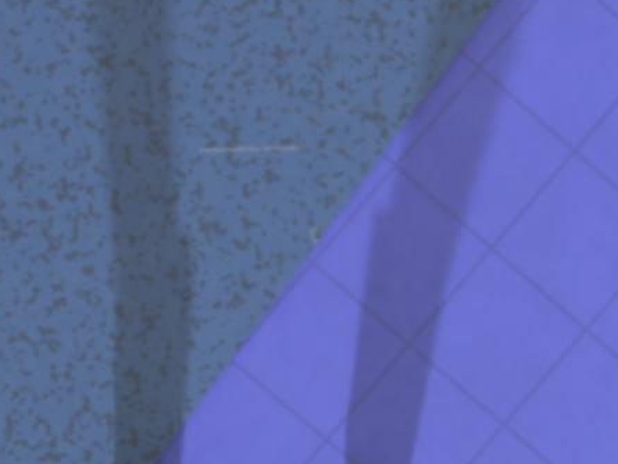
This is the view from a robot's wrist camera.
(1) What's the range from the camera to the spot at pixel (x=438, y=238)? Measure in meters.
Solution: Approximately 0.122 m.
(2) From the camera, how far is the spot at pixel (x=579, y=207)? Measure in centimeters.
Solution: Approximately 12.2 cm.
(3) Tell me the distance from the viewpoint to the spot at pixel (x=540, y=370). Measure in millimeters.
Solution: Approximately 123 mm.
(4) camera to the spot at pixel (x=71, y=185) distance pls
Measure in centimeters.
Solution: Approximately 11.9 cm.
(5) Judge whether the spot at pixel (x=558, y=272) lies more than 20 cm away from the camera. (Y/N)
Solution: N.
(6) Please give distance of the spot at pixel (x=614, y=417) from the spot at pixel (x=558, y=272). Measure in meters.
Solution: Approximately 0.028 m.
